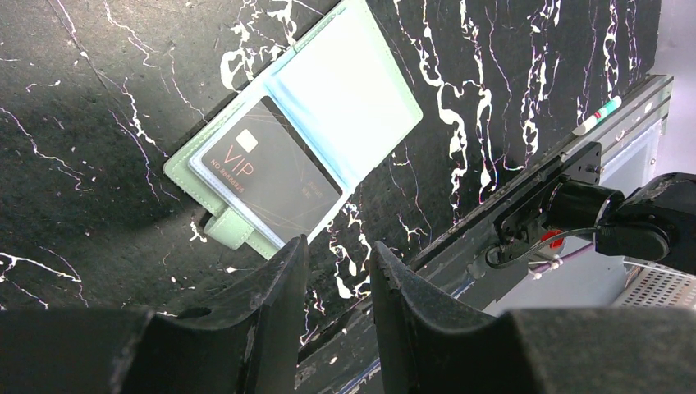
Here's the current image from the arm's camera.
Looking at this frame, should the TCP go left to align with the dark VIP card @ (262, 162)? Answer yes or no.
yes
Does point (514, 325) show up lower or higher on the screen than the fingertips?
In the shot, point (514, 325) appears lower than the fingertips.
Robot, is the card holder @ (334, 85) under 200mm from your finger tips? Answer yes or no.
yes
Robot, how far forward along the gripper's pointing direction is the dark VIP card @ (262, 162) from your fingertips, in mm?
Around 68mm forward.
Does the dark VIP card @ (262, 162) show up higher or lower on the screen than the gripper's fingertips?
The dark VIP card @ (262, 162) is higher in the photo.
